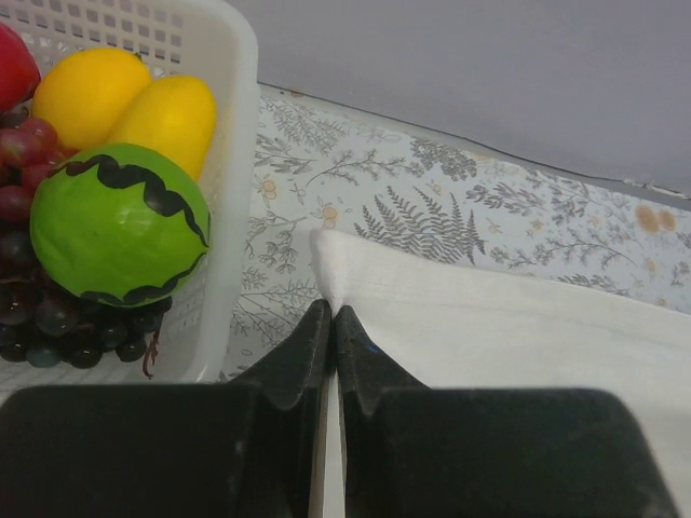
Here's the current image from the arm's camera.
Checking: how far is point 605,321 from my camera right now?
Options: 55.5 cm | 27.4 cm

27.4 cm

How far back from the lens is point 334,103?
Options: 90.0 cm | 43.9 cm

43.9 cm

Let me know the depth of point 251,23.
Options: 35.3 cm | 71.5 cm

35.3 cm

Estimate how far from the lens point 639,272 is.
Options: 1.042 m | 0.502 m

0.502 m

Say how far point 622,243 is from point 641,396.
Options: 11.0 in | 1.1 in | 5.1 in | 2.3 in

11.0 in

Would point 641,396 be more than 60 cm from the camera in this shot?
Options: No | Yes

No

